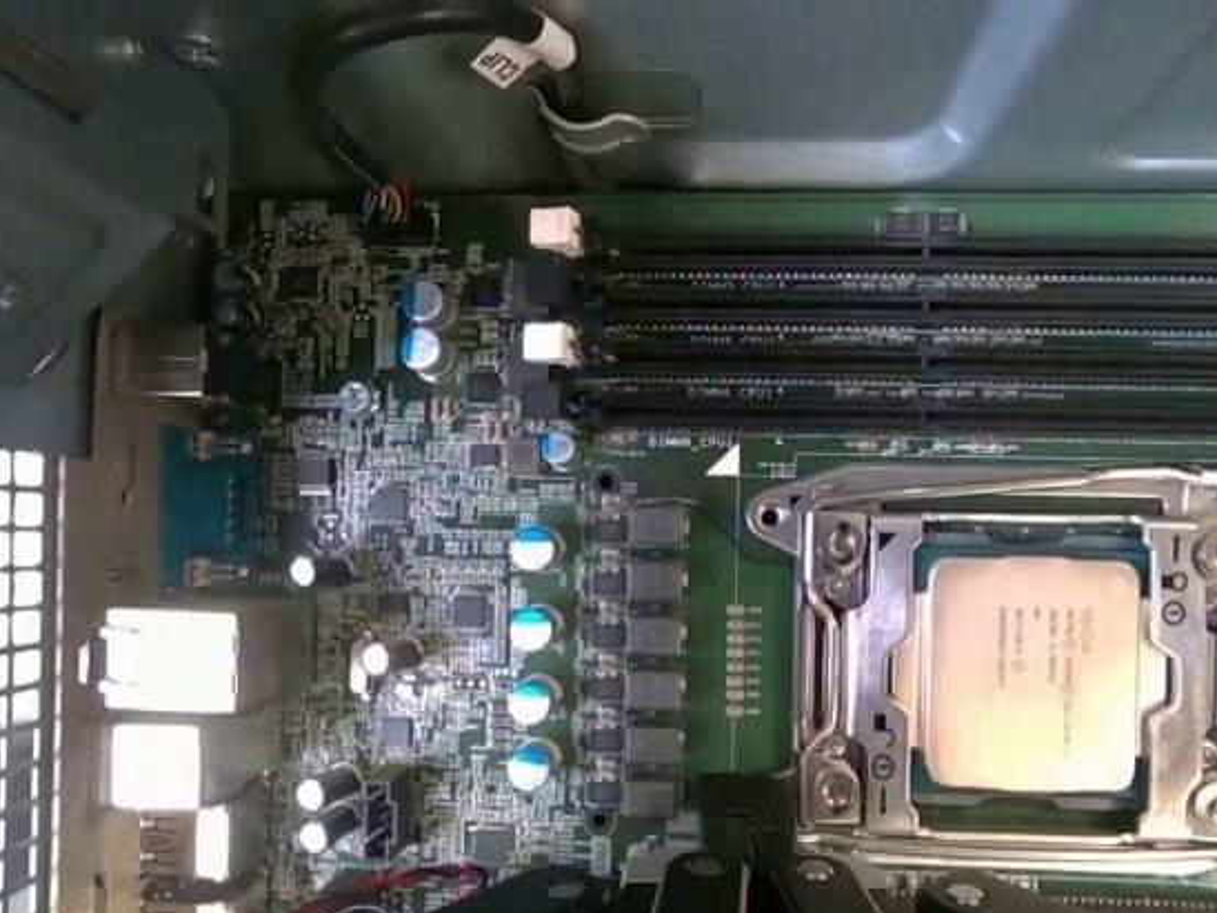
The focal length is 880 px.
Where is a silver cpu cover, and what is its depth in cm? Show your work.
Location: (1024, 634)
Opposite edges: (1017, 866), (1026, 469)
Size in the image = √((1026 - 1017)² + (866 - 469)²) = 397 px
Actual size ≈ 7.4 cm
Distance = focal length × actual size / size in the image = 880 × 7.4 / 397 = 16.4 cm
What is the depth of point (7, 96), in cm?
9.5
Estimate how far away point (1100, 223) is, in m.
0.161
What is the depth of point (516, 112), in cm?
14.1
